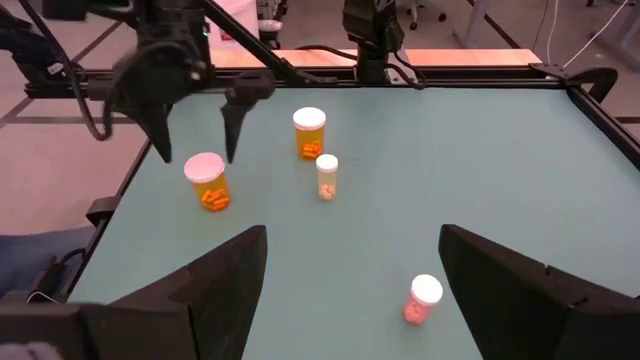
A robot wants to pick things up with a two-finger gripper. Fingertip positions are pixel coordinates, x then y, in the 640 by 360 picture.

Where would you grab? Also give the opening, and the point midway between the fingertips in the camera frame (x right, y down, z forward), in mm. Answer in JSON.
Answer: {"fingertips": [[308, 179], [344, 179]], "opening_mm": 45, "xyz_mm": [6, -2, 411]}

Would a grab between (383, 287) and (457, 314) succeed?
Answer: Yes

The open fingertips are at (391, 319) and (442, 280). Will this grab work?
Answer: Yes

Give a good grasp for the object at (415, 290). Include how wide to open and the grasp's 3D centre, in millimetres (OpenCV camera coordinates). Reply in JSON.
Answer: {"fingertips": [[396, 286], [443, 317]], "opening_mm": 48, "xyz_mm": [91, 112, 300]}

